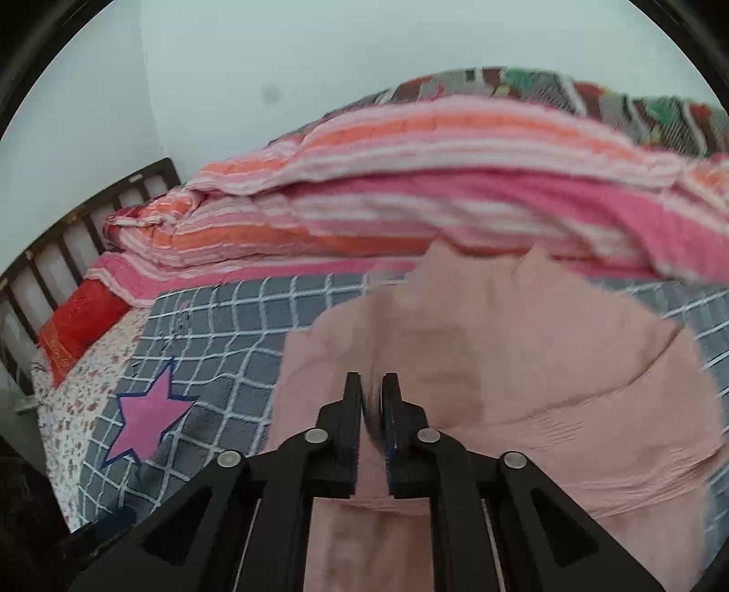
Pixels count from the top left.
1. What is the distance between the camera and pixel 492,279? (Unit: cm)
23.9
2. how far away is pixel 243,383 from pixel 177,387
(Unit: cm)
10.9
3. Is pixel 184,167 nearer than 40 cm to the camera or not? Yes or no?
no
